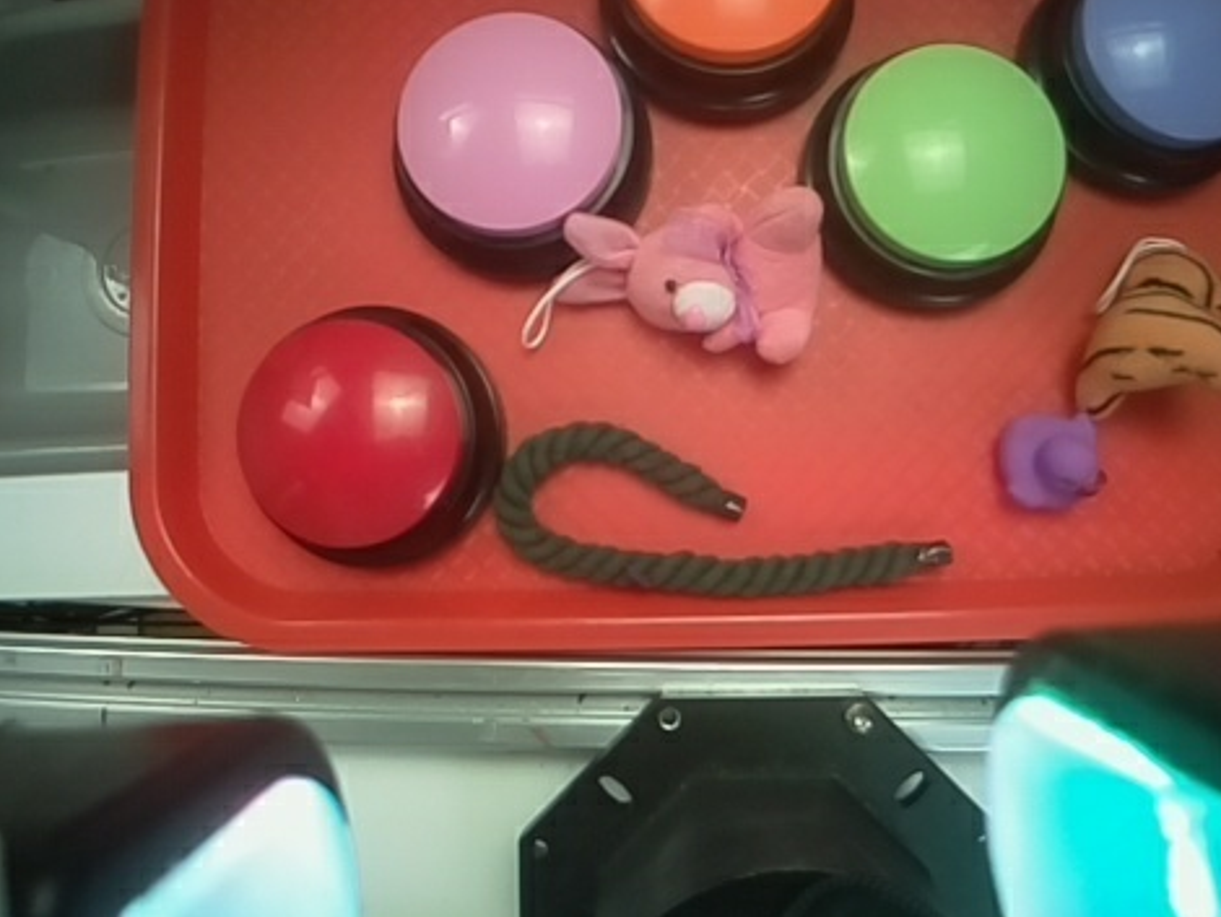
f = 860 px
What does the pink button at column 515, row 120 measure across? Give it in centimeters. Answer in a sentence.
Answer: The span of the pink button at column 515, row 120 from edge to edge is 7.2 cm.
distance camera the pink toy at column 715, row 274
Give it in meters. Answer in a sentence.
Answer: The camera is separated from the pink toy at column 715, row 274 by 0.262 m.
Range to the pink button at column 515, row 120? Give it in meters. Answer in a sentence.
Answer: The camera is separated from the pink button at column 515, row 120 by 0.257 m.
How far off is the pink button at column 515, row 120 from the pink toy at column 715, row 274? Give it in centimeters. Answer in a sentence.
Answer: The segment joining the pink toy at column 715, row 274 and the pink button at column 515, row 120 has a length of 7.6 cm.
